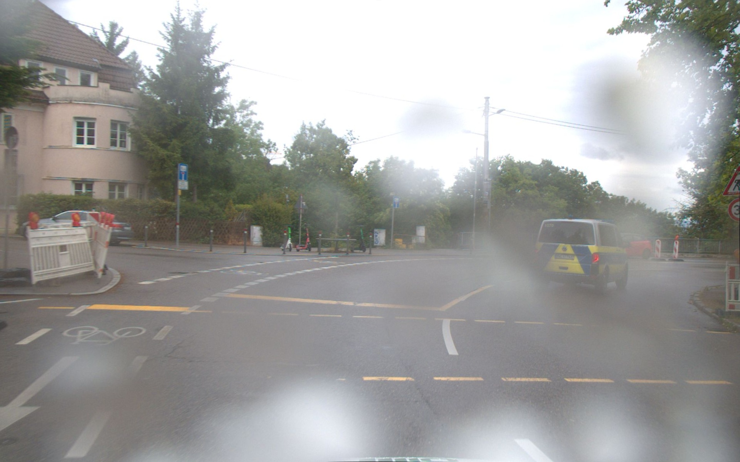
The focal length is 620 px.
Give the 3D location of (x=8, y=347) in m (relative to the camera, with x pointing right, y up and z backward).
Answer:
(-4.19, -1.31, -7.10)

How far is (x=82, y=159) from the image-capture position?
32381 mm

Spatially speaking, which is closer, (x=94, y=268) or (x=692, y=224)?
(x=94, y=268)

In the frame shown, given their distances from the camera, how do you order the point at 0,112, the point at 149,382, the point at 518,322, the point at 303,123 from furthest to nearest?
1. the point at 303,123
2. the point at 0,112
3. the point at 518,322
4. the point at 149,382

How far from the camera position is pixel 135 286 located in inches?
513

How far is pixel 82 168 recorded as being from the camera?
106 ft

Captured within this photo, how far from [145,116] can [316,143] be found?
1903 cm

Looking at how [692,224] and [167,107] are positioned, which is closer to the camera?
[167,107]

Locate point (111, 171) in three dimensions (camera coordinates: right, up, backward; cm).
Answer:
(-1403, 281, -3297)

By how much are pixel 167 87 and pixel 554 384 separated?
3086 centimetres

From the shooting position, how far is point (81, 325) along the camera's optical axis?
8.63 metres

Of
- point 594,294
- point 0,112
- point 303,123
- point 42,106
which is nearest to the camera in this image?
point 0,112

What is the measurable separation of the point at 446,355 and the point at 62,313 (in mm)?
5999

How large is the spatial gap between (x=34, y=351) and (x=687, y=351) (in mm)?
8406

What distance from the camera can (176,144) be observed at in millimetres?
32058

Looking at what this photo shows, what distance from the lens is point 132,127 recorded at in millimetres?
33556

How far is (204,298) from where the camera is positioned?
11.7 m

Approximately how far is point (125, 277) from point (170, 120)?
19.8m

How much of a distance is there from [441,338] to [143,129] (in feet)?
89.9

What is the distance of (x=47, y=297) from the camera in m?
10.9

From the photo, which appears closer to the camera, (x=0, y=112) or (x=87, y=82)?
(x=0, y=112)

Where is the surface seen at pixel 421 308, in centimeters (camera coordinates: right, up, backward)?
(88, -149, -1191)

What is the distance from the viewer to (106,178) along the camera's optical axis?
32.8 meters
